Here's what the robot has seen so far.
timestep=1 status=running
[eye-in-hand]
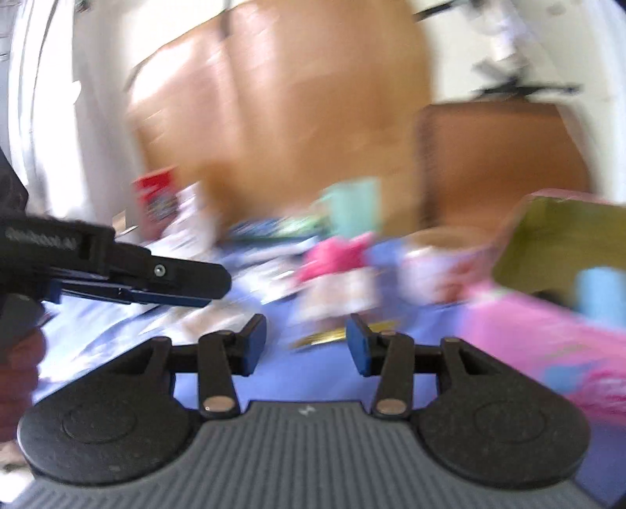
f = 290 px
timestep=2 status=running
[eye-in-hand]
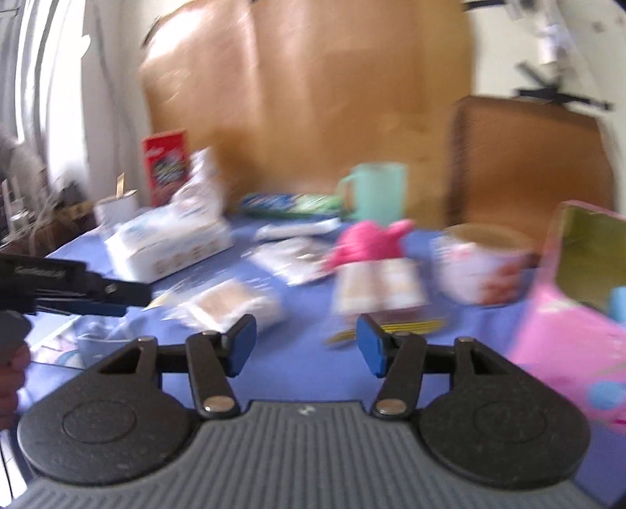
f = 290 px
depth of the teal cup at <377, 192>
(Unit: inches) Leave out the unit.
15.9

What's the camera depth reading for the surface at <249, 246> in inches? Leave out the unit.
15.3

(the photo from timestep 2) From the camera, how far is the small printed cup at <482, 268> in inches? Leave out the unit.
8.3

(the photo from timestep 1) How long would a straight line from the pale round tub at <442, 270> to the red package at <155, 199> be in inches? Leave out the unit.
21.8

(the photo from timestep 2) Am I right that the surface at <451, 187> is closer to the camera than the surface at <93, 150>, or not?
yes

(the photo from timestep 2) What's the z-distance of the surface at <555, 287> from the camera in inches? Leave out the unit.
4.8

